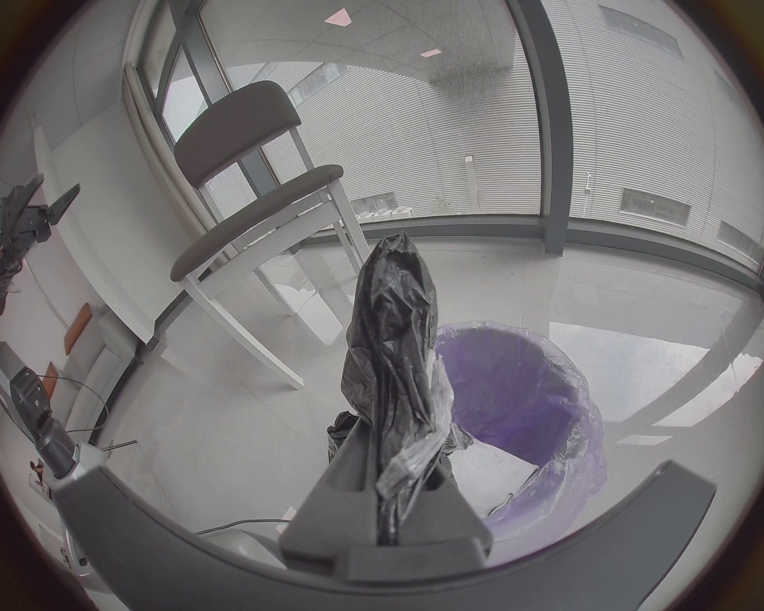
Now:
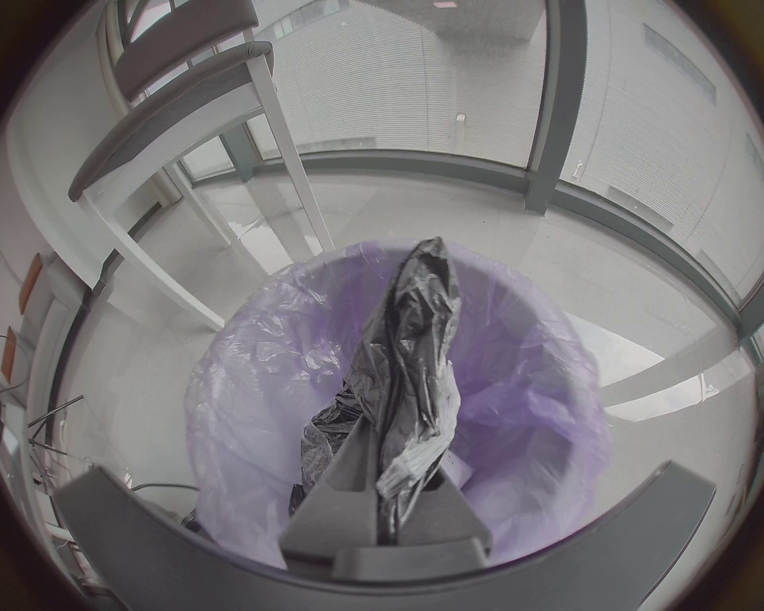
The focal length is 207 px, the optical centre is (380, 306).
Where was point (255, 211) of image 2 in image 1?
[308, 284]
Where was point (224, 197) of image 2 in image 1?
[276, 268]
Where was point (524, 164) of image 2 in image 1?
[537, 208]
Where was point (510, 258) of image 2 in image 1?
[538, 302]
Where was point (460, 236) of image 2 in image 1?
[494, 290]
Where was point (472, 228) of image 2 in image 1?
[503, 280]
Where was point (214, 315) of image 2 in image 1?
[294, 374]
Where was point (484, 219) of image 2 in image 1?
[512, 271]
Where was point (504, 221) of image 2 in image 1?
[529, 269]
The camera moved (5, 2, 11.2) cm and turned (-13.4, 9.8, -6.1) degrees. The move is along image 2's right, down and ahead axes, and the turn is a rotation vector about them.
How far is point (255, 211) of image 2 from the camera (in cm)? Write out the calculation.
Same point in image 1: (308, 284)
Lens distortion: too large to triangulate
Estimated depth ≈ 71.7 cm
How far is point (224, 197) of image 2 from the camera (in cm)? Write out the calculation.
Same point in image 1: (276, 268)
Lens distortion: too large to triangulate
Estimated depth ≈ 93.9 cm
